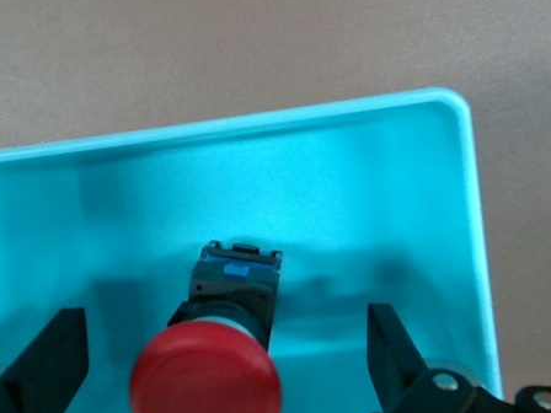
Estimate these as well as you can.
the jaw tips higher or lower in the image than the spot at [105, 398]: higher
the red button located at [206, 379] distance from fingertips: 48 mm
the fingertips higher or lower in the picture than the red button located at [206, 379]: higher
